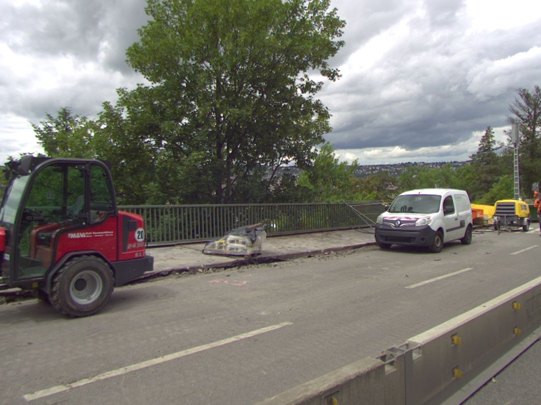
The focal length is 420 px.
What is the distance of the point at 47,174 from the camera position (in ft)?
16.9

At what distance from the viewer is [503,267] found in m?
9.16

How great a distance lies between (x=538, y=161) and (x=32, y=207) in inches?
2667

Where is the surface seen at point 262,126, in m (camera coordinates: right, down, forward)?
(-0.28, -2.49, 14.27)

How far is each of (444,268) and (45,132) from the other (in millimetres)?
20281

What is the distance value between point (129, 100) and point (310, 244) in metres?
7.11

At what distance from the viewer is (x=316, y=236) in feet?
46.9

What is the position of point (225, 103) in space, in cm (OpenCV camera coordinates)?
(-140, -293, 1293)

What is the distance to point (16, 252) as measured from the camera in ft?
16.7

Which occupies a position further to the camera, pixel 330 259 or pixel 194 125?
pixel 194 125

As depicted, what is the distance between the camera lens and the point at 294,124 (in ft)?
53.1

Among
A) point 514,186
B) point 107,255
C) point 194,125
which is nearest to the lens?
point 107,255

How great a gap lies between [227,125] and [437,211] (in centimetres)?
719

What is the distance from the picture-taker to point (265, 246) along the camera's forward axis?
451 inches

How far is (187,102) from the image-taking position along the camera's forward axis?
14.9 m

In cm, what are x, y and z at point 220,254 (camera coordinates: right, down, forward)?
(-118, 119, 994)

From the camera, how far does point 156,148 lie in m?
13.5

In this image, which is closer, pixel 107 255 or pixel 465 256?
pixel 107 255

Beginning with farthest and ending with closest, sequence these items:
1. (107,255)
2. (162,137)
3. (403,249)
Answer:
(162,137) → (403,249) → (107,255)

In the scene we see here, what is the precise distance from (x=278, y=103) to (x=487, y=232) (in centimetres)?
1063

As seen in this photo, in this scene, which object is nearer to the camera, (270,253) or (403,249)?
(270,253)

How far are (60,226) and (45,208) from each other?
0.77 meters

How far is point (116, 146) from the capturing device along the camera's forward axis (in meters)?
13.6
